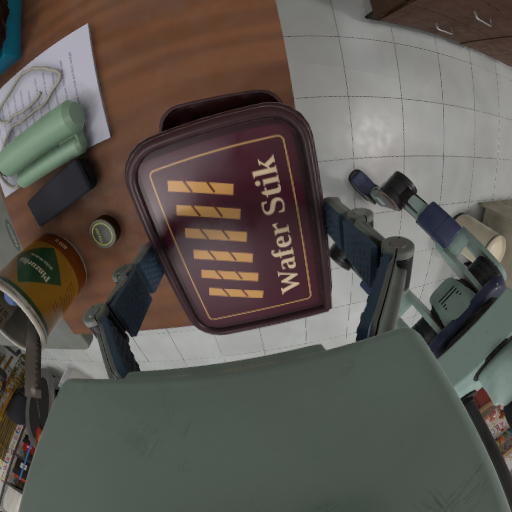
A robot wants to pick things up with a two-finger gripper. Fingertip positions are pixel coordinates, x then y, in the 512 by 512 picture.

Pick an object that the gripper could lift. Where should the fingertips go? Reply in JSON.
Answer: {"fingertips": [[93, 213], [121, 246]]}

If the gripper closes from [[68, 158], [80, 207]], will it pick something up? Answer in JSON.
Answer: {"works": false, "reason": "blocked"}

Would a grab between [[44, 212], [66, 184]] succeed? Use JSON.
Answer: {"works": false, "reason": "too_narrow"}

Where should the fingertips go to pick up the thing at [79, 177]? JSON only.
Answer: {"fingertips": [[52, 175], [74, 208]]}

